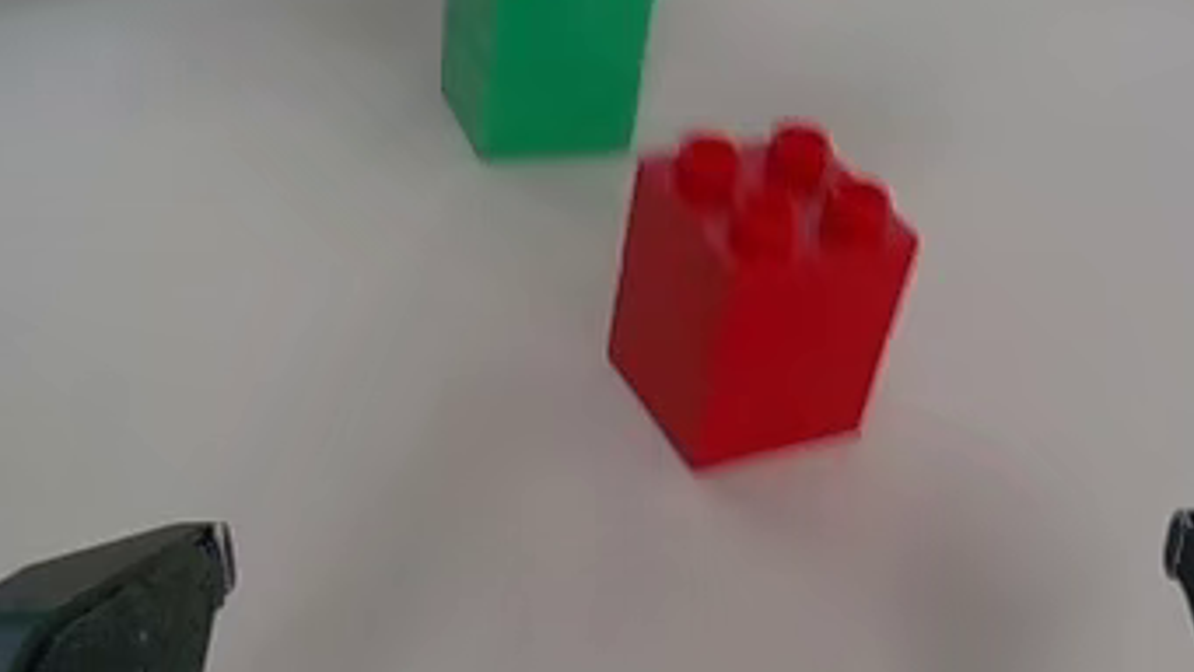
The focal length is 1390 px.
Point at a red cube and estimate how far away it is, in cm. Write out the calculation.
Pixel: (761, 274)
Opposite edges: (737, 456), (789, 127)
Apparent size = √((789 − 737)² + (456 − 127)²) = 333 px
True size ≈ 4.9 cm
Distance = focal length × true size / apparent size = 1390 × 4.9 / 333 = 20.5 cm
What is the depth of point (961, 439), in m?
0.224
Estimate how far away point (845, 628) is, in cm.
18.9
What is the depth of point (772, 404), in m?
0.203
